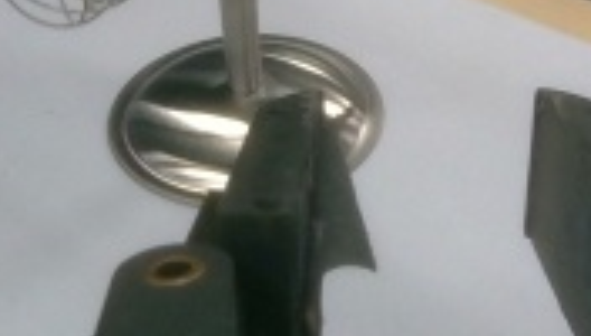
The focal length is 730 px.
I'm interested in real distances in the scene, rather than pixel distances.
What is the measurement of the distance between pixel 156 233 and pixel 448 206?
13.9 centimetres

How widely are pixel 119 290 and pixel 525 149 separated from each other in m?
0.346

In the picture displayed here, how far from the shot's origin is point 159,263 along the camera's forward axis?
0.241 feet

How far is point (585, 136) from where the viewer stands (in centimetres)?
8.3

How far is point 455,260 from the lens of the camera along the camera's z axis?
0.332m

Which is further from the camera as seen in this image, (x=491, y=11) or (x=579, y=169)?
(x=491, y=11)

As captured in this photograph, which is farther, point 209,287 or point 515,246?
point 515,246

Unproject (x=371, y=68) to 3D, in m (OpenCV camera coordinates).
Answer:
(0.047, -0.060, 0.439)

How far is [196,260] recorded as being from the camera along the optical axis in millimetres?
74

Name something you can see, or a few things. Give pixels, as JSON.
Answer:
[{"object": "polished steel utensil stand", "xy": [250, 109]}]

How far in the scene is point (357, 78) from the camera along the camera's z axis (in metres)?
0.423

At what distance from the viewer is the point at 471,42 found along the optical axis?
458mm

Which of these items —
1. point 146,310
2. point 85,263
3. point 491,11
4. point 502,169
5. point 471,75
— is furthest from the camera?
point 491,11

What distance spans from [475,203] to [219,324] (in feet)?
1.010

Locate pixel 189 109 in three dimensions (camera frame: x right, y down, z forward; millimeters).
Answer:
(-56, -32, 398)

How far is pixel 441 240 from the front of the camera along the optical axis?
341mm

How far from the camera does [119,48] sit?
0.450 m

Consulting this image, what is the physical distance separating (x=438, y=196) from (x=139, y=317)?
0.307 m
